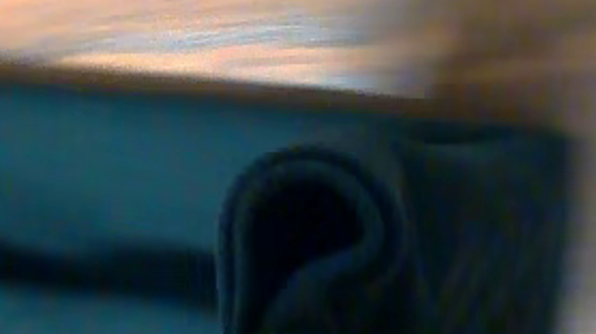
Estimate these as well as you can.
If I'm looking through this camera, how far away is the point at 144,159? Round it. approx. 21 centimetres
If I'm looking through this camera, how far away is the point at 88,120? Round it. approx. 21 centimetres
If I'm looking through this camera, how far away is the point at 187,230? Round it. approx. 21 centimetres
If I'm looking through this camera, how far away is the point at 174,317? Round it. approx. 21 centimetres
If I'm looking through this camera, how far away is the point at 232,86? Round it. approx. 20 centimetres
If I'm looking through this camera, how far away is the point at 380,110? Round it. approx. 20 centimetres
